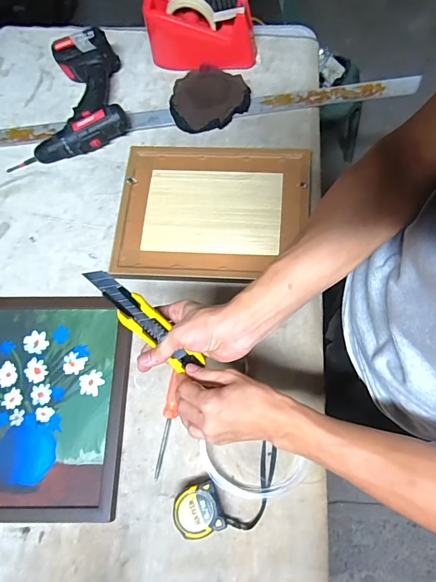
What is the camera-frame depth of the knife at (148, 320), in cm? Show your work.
Edge pixels: (90, 272), (198, 366)
Physical size across the view ≈ 14.8 cm
Size in pixels = √((198 − 90)² + (366 − 272)²) = 143 px
Focal length ≈ 380 px
Distance = focal length × physical size / size in pixels = 380 × 14.8 / 143 = 39.3 cm
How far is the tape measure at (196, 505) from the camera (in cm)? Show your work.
Edge pixels: (188, 484), (205, 538)
Physical size across the view ≈ 8.0 cm
Size in pixels = √((205 − 188)² + (538 − 484)²) = 57 px
Distance = focal length × physical size / size in pixels = 380 × 8.0 / 57 = 53.3 cm
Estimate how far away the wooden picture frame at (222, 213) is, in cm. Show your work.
Edge pixels: (117, 213), (309, 213)
Physical size across the view ≈ 34.3 cm
Size in pixels = 309 − 117 = 192 px
Distance = focal length × physical size / size in pixels = 380 × 34.3 / 192 = 67.9 cm
